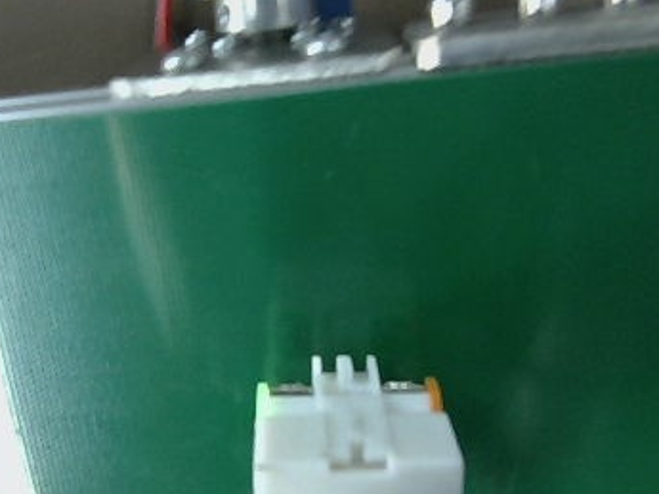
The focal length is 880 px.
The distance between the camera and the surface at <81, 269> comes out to 161 millimetres.
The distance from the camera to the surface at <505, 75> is 151 millimetres.
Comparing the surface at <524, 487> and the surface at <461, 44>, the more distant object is the surface at <524, 487>.
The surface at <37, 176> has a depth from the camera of 156 millimetres.
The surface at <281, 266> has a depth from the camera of 162 millimetres.
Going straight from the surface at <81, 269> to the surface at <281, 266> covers 37 millimetres.
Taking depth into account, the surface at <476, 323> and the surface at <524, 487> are 37 millimetres apart.
